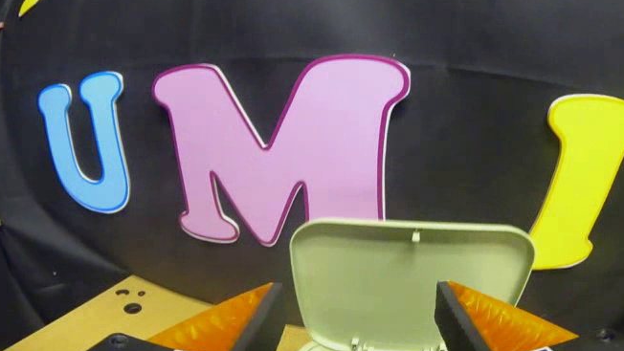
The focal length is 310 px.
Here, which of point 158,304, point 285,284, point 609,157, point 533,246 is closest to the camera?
point 533,246

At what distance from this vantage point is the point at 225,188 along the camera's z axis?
1.392ft

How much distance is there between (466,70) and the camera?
0.28m

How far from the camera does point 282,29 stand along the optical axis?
313 mm

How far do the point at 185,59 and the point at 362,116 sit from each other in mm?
251

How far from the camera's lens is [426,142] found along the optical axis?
32.1 cm

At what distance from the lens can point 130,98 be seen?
412 millimetres

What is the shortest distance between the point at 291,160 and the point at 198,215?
0.672 feet

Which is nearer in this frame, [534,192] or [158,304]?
[534,192]

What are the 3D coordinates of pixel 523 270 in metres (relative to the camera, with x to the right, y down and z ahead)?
(0.154, 0.085, 0.180)

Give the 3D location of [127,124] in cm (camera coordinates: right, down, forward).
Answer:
(-30.7, -8.7, 43.4)

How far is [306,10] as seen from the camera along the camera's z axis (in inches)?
11.70

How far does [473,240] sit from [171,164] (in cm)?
41.7

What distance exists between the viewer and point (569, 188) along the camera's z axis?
0.28 meters

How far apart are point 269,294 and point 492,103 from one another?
297 mm

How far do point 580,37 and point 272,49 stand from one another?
14.20 inches

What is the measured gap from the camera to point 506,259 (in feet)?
0.60

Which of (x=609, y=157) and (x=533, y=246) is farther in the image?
(x=609, y=157)

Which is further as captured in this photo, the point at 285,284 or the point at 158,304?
the point at 158,304

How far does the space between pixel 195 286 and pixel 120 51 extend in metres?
0.56

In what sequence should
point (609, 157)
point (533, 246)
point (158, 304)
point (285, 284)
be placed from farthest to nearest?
point (158, 304) > point (285, 284) > point (609, 157) > point (533, 246)

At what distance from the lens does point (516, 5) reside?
22.3 centimetres

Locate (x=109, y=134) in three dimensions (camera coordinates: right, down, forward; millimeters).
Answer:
(-358, -73, 448)
